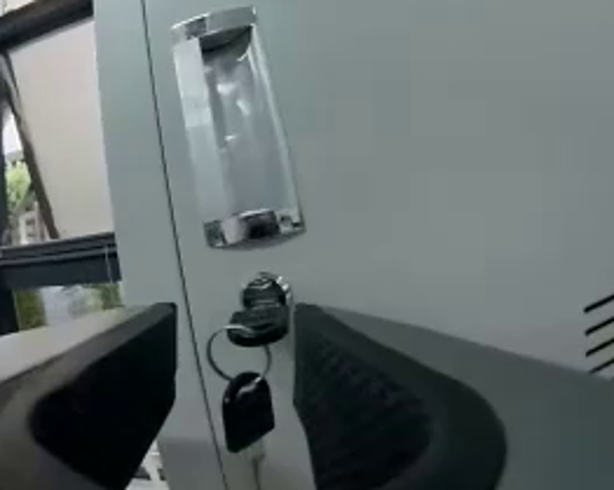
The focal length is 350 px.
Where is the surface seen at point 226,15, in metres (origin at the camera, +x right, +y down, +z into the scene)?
(-0.034, -0.104, 0.135)

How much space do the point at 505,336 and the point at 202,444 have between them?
140 mm

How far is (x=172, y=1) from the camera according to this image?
134 mm

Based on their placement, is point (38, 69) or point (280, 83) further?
point (38, 69)

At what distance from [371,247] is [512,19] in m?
0.12

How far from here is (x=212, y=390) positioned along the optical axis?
0.16 meters

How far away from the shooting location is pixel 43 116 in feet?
3.09

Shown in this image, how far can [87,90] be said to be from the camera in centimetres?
92.3

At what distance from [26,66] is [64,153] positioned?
0.38 meters

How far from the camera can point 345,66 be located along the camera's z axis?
0.14 metres

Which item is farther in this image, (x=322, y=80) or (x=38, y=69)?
(x=38, y=69)

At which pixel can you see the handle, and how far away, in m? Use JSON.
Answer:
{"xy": [240, 127], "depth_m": 0.143}

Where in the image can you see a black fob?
[244,409]

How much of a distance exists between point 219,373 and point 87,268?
0.90 meters

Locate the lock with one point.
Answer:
(258, 303)

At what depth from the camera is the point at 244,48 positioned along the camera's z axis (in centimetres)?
13.8

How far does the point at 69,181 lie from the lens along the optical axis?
996 millimetres

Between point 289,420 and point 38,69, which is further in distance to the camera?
point 38,69

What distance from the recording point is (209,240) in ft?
0.49

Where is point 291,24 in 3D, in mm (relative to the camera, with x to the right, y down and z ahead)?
(-3, -96, 137)
